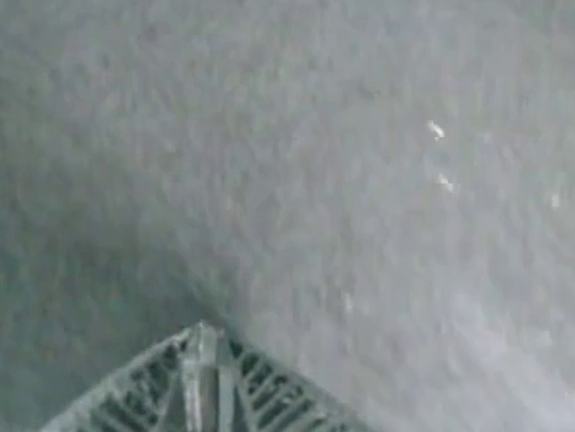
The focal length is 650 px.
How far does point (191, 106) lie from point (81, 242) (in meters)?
0.035

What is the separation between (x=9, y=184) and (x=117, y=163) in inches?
0.83

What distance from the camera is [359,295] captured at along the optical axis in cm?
13.9

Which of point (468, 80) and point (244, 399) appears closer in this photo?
point (244, 399)

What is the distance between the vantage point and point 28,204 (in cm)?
12.6

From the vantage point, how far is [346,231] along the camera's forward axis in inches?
5.50

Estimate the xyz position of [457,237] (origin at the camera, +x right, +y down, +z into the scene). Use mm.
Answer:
(37, 5, 145)

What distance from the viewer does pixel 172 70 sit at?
0.134 meters

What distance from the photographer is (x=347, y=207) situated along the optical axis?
0.140 meters

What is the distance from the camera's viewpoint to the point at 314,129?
14.0 centimetres

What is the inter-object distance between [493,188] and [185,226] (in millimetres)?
68

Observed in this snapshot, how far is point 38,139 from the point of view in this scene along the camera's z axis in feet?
0.416

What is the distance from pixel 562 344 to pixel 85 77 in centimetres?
11.7

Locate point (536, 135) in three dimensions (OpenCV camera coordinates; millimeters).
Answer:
(55, -18, 150)

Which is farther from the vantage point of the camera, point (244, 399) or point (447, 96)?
point (447, 96)

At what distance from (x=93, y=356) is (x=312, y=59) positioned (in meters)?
0.076

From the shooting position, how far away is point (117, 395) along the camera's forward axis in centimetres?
10.6

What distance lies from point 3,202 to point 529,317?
113 mm

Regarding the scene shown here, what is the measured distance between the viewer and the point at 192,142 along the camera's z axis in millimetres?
134

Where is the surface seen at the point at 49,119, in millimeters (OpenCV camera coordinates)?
(-47, -19, 128)
